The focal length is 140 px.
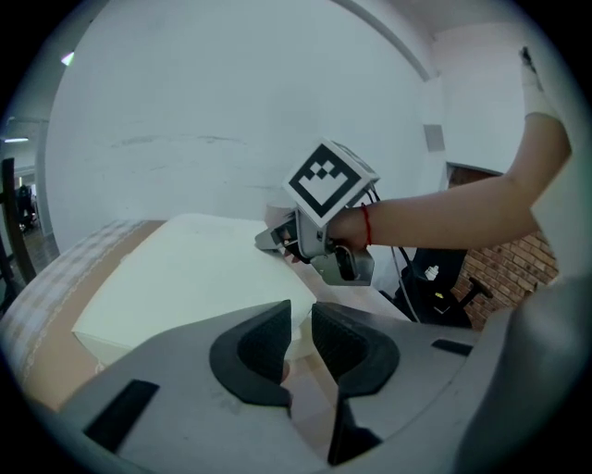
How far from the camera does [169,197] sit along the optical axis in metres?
0.373

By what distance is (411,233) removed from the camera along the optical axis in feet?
0.436

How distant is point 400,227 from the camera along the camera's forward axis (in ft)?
0.446

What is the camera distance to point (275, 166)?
47.5 cm

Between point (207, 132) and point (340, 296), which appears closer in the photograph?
point (340, 296)

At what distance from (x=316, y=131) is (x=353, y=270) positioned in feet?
1.794

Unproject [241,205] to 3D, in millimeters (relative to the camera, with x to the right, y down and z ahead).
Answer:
(-205, -111, 485)

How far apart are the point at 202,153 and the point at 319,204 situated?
477 mm

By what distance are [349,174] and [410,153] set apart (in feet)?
3.461

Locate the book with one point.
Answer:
[184, 277]

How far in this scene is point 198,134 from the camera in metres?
0.338

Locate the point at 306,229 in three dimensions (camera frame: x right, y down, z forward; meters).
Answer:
(0.009, -0.007, 0.144)

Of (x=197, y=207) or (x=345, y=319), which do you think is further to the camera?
(x=197, y=207)

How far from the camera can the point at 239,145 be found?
403 millimetres

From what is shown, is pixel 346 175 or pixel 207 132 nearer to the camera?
pixel 346 175

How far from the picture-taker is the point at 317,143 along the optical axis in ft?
0.386

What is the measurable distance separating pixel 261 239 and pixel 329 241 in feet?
0.353

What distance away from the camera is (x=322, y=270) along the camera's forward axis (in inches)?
6.98
